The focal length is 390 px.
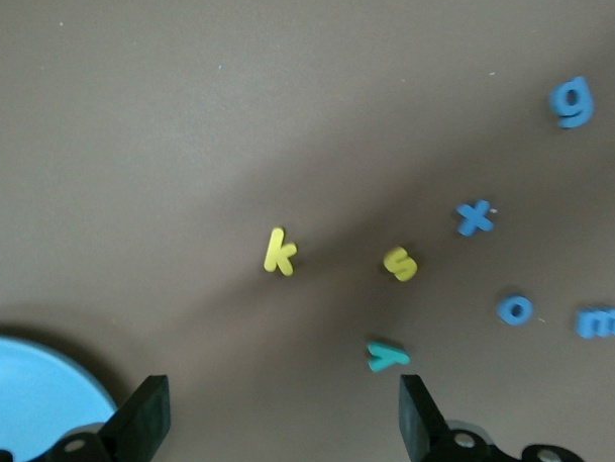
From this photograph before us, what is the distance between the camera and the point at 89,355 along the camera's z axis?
30.8 centimetres

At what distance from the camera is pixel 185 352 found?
313mm

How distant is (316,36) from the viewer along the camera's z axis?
269mm

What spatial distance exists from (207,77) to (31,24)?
0.381 feet

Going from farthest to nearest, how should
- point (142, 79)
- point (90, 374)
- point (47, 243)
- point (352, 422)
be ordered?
point (352, 422) > point (90, 374) > point (47, 243) > point (142, 79)

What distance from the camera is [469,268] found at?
31.1 centimetres

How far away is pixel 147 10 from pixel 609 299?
41.9cm

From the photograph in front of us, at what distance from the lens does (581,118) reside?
0.932ft

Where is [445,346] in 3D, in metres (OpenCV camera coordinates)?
(0.116, 0.097, 0.325)

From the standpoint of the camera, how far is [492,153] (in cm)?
29.3

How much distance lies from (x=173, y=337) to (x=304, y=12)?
0.847 feet

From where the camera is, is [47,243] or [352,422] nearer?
[47,243]

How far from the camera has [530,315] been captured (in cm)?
32.4

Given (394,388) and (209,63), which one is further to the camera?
(394,388)

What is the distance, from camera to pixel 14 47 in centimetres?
26.0

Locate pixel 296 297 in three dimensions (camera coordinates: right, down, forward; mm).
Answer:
(-9, 53, 308)

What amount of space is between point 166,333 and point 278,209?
133mm

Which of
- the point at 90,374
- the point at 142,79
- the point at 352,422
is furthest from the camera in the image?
the point at 352,422

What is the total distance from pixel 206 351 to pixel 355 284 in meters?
0.132

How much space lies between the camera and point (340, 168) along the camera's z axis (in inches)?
11.37

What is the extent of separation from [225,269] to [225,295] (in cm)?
2.1

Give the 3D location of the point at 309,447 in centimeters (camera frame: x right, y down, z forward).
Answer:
(0.2, 19.0, 33.9)

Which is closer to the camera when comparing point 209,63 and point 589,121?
point 209,63
